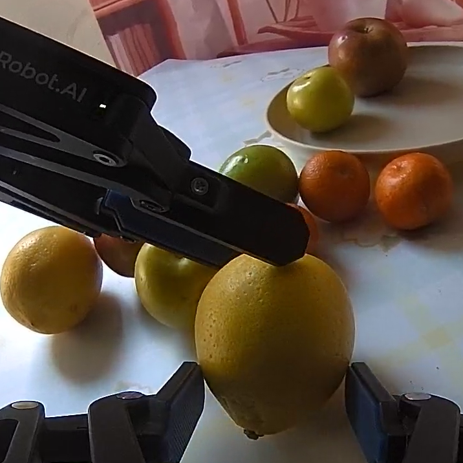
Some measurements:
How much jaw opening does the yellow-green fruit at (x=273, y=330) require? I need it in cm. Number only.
4.6

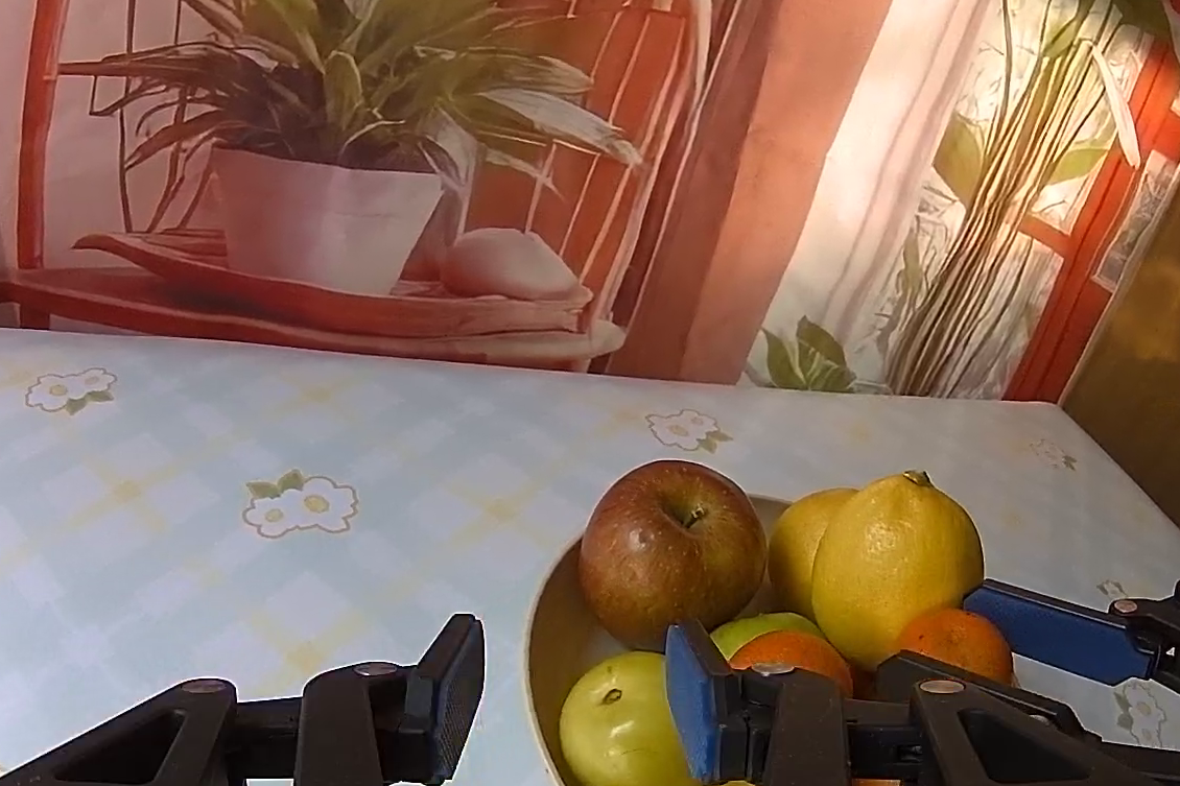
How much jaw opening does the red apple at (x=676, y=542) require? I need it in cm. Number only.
6.2

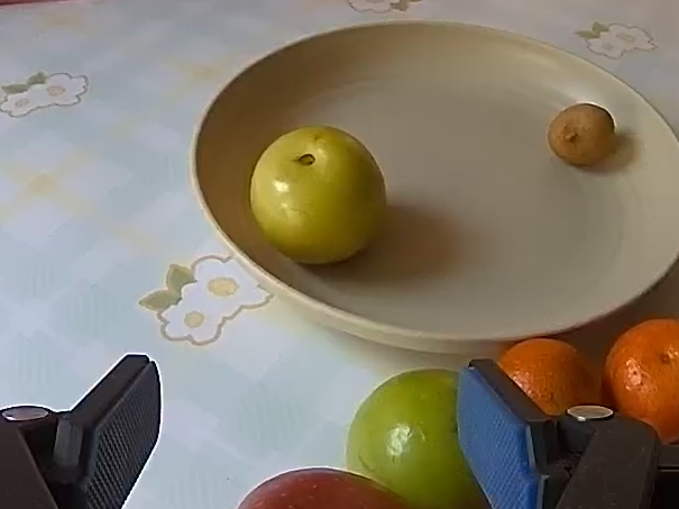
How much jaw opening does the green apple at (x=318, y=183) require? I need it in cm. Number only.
4.4

